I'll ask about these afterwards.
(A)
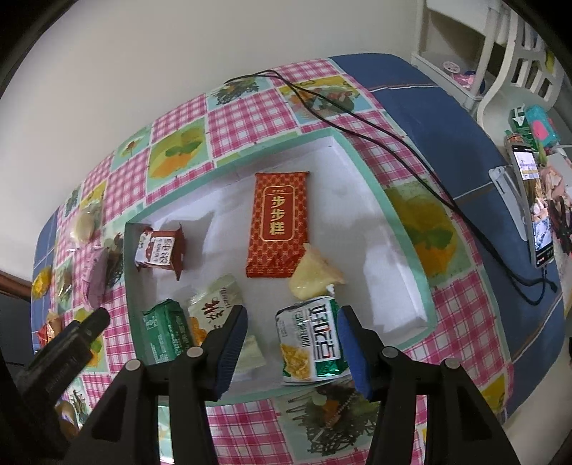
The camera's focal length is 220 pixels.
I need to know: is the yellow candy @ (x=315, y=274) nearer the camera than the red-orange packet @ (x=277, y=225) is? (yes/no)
yes

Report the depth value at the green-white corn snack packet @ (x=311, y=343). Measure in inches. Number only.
6.1

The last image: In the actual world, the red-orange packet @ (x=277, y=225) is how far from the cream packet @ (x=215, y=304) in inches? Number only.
3.7

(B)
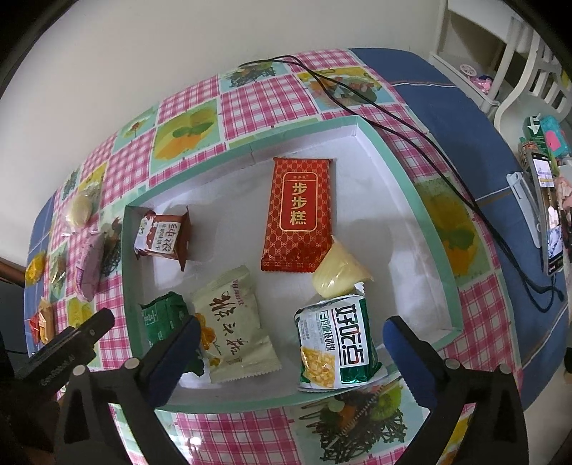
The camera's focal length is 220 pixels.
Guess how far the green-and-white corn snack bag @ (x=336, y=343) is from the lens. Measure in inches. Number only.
5.4

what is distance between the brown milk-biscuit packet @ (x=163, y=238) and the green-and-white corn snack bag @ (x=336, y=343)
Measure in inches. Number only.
7.1

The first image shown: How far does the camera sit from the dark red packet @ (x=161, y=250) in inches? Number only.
8.3

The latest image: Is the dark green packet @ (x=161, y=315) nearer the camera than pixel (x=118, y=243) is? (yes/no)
yes

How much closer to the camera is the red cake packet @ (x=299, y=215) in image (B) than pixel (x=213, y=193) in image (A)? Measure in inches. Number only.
2.4

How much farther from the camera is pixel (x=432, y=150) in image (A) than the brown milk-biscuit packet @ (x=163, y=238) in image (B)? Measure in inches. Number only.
1.3

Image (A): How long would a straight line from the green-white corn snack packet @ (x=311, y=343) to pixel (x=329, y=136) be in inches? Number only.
8.6

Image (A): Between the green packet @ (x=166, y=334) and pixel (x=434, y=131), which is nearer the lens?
green packet @ (x=166, y=334)

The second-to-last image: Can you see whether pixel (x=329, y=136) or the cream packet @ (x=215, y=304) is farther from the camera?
pixel (x=329, y=136)

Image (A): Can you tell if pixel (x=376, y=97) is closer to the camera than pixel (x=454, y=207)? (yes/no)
no

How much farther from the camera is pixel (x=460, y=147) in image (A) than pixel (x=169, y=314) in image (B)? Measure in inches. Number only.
2.1

